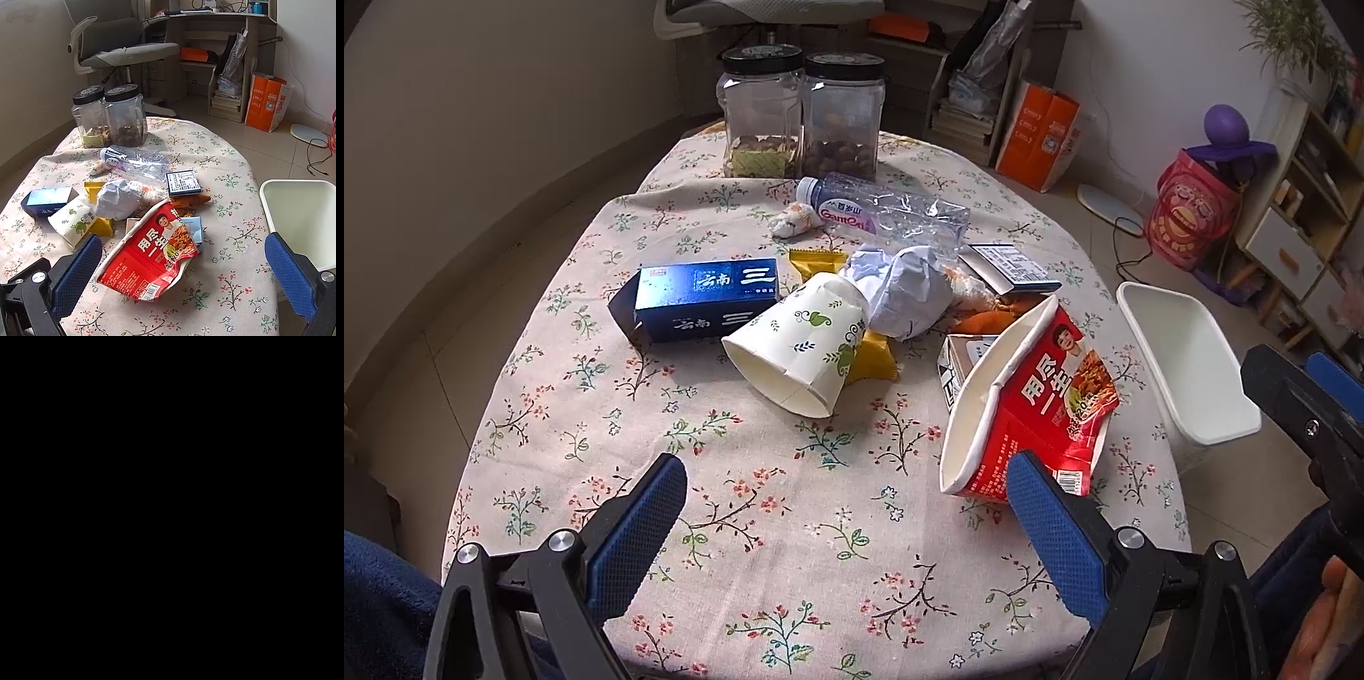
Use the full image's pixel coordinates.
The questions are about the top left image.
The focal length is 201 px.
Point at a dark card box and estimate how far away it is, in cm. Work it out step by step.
Position in the image: (185, 182)
Opposite edges: (167, 185), (198, 181)
Apparent size = sqrt((198 - 167)**2 + (185 - 181)**2) = 31 px
True size ~ 5.8 cm
Distance = focal length * true size / apparent size = 201 * 5.8 / 31 = 37.6 cm
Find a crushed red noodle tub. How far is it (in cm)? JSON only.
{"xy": [152, 254], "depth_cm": 25.0}
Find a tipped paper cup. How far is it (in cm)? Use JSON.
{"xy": [73, 223], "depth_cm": 28.4}
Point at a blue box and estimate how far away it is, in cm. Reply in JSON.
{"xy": [50, 201], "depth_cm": 31.9}
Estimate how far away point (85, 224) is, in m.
0.295
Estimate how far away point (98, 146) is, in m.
0.540
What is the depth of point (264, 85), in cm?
100.6
